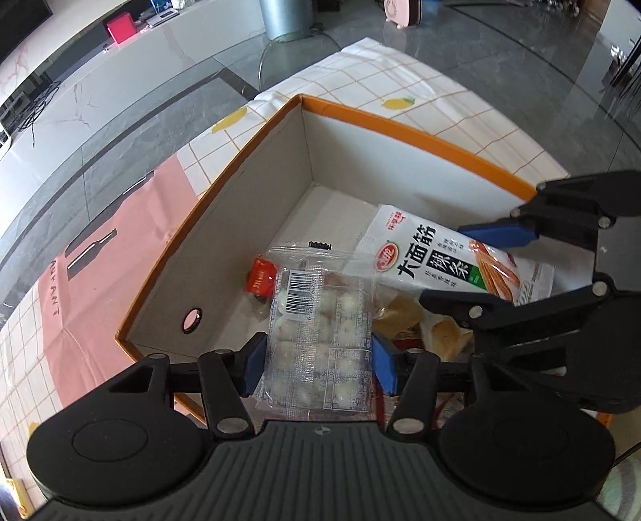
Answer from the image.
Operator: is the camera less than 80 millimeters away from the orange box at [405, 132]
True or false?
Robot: False
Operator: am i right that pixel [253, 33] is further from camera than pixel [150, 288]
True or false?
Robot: True
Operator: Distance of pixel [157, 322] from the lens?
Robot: Approximately 161 millimeters
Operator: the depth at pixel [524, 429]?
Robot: Approximately 50 millimeters
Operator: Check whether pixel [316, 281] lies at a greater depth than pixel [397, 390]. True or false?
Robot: True
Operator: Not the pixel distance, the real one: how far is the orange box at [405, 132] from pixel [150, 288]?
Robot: Approximately 194 millimeters
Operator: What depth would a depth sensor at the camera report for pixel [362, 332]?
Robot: Approximately 147 millimeters
